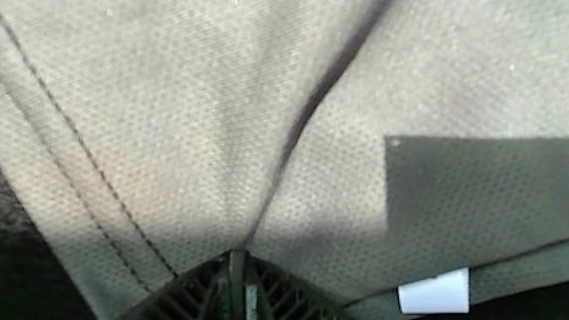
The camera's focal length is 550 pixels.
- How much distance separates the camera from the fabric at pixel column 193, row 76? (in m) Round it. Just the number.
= 0.13
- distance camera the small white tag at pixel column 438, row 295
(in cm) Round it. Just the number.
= 14
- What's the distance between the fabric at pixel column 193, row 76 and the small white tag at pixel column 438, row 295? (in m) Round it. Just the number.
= 0.08
